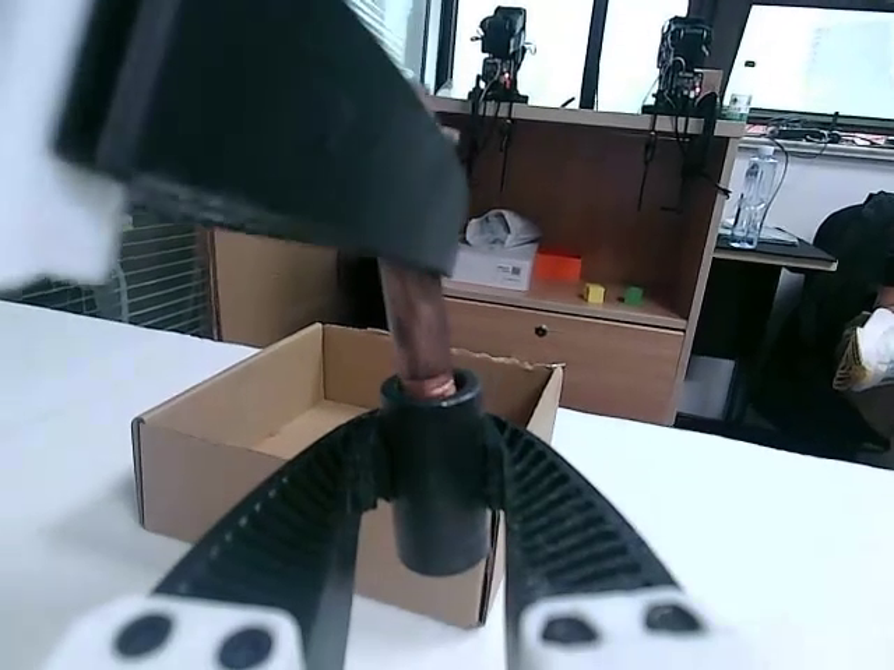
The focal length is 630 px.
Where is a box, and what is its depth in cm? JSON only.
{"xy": [497, 268], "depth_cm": 122.4}
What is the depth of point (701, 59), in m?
1.066
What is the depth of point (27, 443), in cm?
32.3
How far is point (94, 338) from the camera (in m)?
0.484
